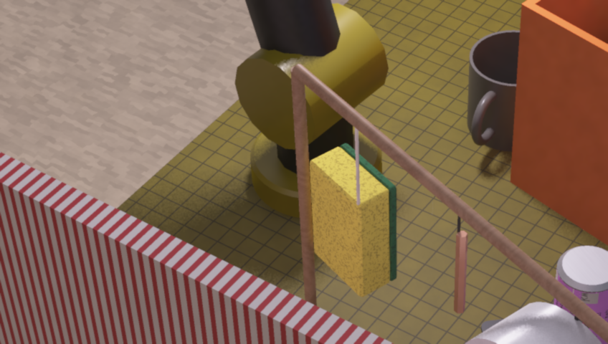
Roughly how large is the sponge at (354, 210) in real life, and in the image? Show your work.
Physical size ≈ 11.3 cm
Edges: (351, 148), (359, 295)
Apparent size = √((359 − 351)² + (295 − 148)²) = 147 px
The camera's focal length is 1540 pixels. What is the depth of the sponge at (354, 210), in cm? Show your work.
Depth = focal length × physical size / apparent size = 1540 × 11.3 / 147 = 118.4 cm
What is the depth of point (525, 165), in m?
1.511
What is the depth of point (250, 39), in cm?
276.5
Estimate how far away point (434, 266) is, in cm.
146.1
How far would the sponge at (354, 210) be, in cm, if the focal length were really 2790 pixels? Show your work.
Depth = focal length × physical size / apparent size = 2790 × 11.3 / 147 = 214.5 cm
